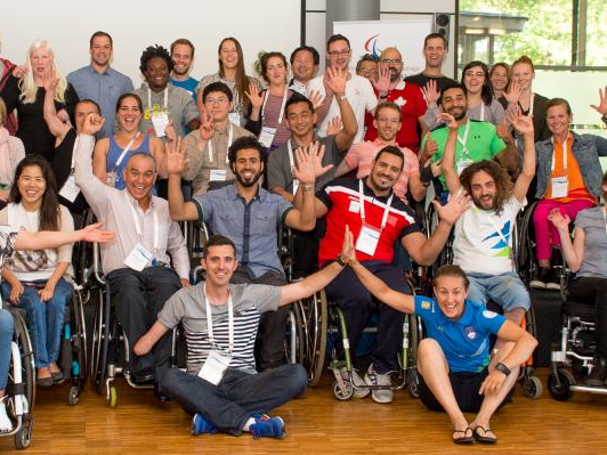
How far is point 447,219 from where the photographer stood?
4.96 m

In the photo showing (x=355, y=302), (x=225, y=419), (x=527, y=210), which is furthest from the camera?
(x=527, y=210)

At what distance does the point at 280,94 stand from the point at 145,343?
2.43 metres

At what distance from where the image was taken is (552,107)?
6253mm

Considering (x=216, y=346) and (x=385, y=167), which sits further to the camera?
(x=385, y=167)

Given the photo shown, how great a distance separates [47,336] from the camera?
458 centimetres

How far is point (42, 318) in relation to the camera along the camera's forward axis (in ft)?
14.8

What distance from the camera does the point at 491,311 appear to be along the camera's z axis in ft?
15.6

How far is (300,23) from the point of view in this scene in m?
8.47

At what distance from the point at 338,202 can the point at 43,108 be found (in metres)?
1.86

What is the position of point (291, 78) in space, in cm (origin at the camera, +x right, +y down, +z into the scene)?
(-9, -104, 740)

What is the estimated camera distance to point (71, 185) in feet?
17.8

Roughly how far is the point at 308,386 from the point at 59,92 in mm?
2268

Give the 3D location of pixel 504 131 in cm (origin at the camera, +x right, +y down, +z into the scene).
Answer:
(119, -57, 651)

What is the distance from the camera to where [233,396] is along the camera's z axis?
14.1 feet

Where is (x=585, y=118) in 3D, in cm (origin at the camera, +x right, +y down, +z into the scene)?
(235, -92, 925)

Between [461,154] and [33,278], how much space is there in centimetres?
276

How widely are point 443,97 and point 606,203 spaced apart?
1246 mm

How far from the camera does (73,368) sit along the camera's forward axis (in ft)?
15.3

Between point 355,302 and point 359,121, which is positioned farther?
point 359,121

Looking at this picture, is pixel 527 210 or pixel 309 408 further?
pixel 527 210

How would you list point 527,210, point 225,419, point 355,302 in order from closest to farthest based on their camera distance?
point 225,419
point 355,302
point 527,210

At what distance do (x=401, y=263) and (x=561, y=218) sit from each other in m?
0.85
